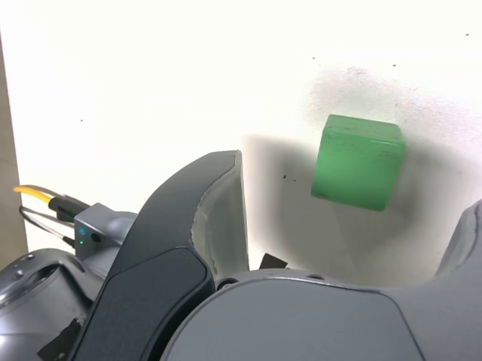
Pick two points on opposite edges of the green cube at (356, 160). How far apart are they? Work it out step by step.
Real size ≈ 4.0 cm
Endpoints: (318, 152), (398, 170)
Apparent size = √((398 − 318)² + (170 − 152)²) = 82 px
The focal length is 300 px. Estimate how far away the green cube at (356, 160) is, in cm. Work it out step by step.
Distance from the camera = focal length × real size / apparent size = 300 × 4.0 / 82 = 14.6 cm
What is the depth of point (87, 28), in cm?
21.8
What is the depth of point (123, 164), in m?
0.259
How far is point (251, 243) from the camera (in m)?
0.245
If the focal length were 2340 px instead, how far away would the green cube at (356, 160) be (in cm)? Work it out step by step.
Distance from the camera = focal length × real size / apparent size = 2340 × 4.0 / 82 = 114.1 cm
